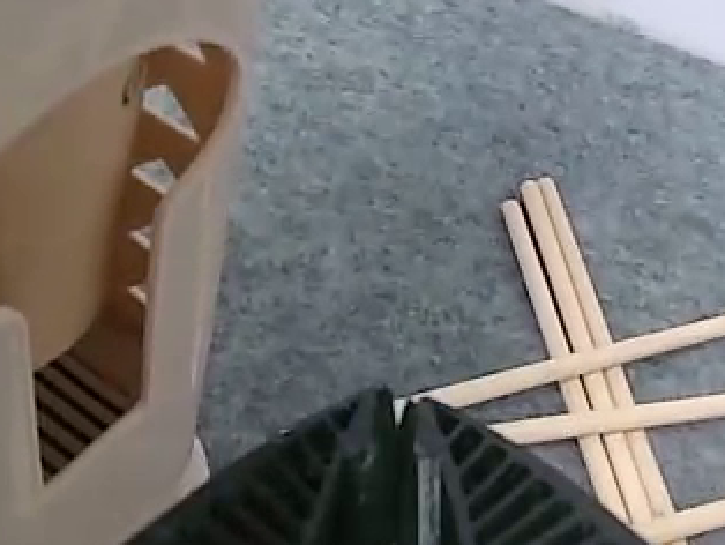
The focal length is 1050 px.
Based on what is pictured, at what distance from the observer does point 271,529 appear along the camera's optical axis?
107mm

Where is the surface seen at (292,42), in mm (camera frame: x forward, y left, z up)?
(365, 25, 80)

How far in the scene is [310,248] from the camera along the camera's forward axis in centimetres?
30.4

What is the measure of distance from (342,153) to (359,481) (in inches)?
8.73

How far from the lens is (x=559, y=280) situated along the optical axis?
1.011 feet

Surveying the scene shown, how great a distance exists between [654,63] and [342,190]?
15.1 centimetres

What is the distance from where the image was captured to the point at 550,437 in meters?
0.27

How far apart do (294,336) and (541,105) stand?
0.14 meters

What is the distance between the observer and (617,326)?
0.998 ft

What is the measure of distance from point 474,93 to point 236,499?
10.74 inches

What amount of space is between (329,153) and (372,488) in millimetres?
219

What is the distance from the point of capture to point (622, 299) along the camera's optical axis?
312 mm

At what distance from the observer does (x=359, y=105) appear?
0.35 m

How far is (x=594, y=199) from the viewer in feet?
1.11

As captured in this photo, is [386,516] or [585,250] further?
[585,250]

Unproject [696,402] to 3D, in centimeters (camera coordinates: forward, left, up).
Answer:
(28.6, -9.2, -3.6)

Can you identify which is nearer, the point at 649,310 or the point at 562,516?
the point at 562,516

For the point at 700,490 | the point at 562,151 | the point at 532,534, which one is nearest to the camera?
the point at 532,534

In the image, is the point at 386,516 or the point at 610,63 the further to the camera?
the point at 610,63

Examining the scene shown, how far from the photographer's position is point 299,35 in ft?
1.21

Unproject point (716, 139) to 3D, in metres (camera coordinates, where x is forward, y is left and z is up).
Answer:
(0.369, -0.129, 0.048)

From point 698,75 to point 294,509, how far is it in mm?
332

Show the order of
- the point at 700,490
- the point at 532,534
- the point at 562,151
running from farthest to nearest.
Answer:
the point at 562,151
the point at 700,490
the point at 532,534
